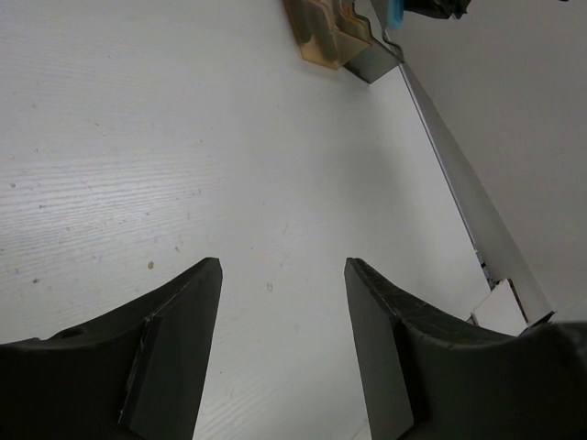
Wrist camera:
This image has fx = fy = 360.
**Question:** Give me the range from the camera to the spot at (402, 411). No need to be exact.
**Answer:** 7 cm.

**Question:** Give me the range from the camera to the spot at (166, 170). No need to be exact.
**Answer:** 30 cm.

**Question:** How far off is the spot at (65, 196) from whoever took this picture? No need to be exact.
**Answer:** 24 cm.

